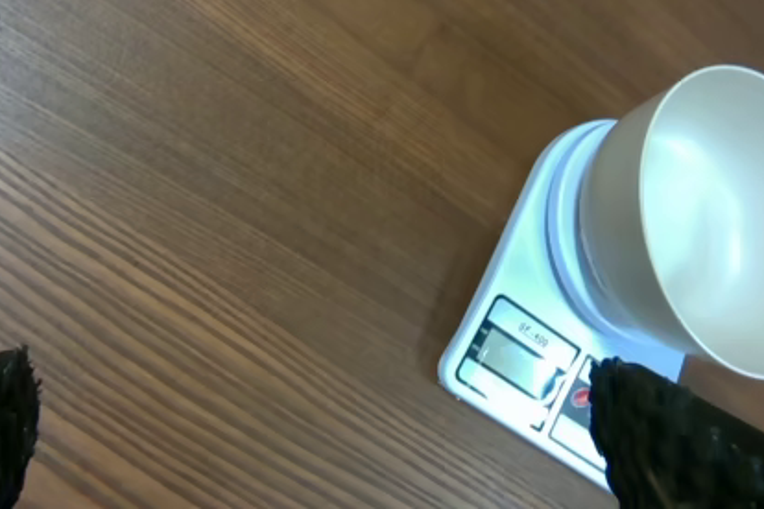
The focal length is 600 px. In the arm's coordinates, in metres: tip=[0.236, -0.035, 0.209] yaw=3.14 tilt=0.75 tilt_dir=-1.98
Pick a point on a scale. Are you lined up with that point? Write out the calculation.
Scale: at (545, 325)
Spot straight below the gripper: (172, 333)
Offset right in the picture ≈ 0.211 m
Offset up in the picture ≈ 0.003 m
Picture right, in the arm's axes = (cos(yaw), sin(yaw)) = (cos(3.14), sin(3.14)) = (-1.000, 0.002)
Picture up, in the arm's axes = (-sin(yaw), cos(yaw)) = (-0.002, -1.000)
Move = offset right · picture right + offset up · picture up = 0.211 · (-1.000, 0.002) + 0.003 · (-0.002, -1.000) = (-0.211, -0.003) m
Goal = tip + move = (0.236, -0.035) + (-0.211, -0.003) = (0.025, -0.038) m
Length of the move = √((-0.211)² + (-0.003)²) = 0.211 m
Lined up (within 0.02 m)? 0.211 ≥ 0.02, so no
